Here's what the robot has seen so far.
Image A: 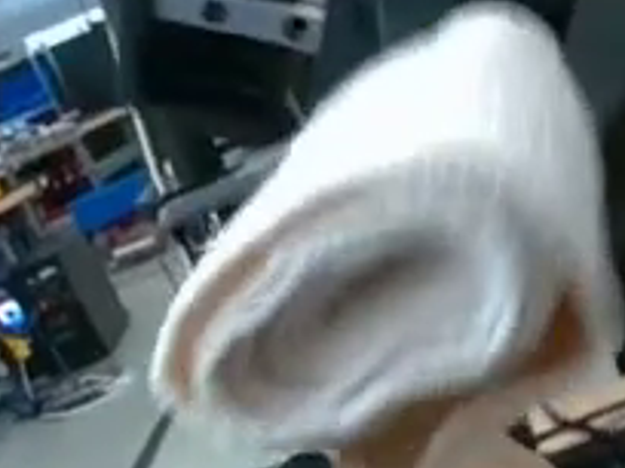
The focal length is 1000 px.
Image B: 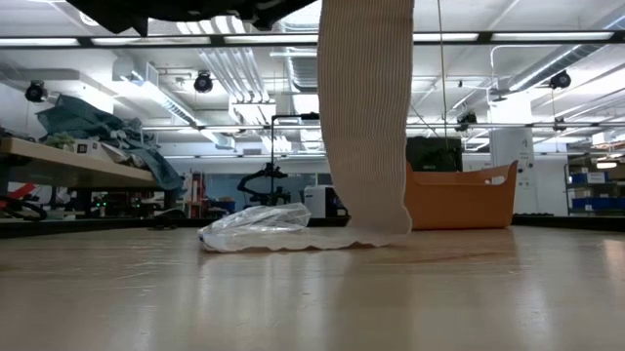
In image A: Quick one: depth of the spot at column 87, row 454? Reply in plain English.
Maybe 11.4 feet.
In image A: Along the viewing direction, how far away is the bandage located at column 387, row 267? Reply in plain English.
Estimated at 0.4 feet.
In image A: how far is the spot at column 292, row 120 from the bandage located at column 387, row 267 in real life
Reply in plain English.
Looks like 0.5 feet.
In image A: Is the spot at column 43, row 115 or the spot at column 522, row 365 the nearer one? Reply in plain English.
Closer: the spot at column 522, row 365
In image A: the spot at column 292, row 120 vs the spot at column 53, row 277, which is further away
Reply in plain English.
the spot at column 53, row 277
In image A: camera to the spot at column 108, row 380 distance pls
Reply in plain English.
It's about 13.7 feet away.
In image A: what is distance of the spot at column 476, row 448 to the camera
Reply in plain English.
The spot at column 476, row 448 sits about 0.4 feet away.
